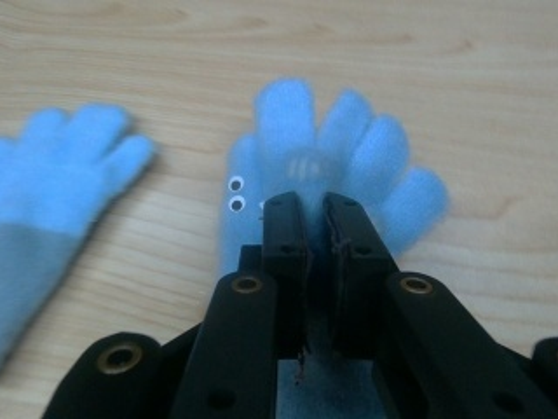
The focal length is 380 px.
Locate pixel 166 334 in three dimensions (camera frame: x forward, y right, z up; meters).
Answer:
(0.144, -0.043, -0.048)

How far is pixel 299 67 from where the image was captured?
0.205 meters

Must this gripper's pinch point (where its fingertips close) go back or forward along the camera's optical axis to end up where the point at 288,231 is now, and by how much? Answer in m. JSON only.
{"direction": "back", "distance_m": 0.027}

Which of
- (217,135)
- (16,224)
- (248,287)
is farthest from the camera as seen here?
(217,135)

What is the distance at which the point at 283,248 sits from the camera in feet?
0.260

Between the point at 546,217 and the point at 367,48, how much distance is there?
12.4 centimetres

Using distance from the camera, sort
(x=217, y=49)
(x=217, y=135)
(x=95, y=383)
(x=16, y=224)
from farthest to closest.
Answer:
1. (x=217, y=49)
2. (x=217, y=135)
3. (x=16, y=224)
4. (x=95, y=383)

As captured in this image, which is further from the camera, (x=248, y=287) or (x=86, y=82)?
(x=86, y=82)

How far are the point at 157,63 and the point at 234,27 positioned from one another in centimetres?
5.0

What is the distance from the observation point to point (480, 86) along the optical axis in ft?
0.648

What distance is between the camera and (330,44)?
0.213m

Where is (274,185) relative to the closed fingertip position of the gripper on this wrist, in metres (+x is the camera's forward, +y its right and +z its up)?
(0.016, -0.008, 0.014)

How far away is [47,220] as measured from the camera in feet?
0.492

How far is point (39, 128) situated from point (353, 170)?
0.499 ft

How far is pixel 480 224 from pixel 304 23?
148mm

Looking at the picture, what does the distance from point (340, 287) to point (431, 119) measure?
0.467 feet

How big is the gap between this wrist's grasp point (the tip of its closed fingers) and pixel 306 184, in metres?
0.018

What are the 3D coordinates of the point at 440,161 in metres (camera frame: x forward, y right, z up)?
(0.177, 0.075, 0.022)

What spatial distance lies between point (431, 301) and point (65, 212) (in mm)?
144

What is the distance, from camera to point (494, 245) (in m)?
0.158

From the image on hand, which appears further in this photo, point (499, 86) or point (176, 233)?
point (499, 86)

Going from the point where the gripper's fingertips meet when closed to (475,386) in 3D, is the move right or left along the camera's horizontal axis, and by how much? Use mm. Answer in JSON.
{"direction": "right", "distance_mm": 18}

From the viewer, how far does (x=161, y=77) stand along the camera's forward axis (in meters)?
0.205

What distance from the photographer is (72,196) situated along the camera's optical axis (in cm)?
15.5

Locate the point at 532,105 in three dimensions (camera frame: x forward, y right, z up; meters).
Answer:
(0.191, 0.127, 0.052)

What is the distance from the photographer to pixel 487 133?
0.184 meters
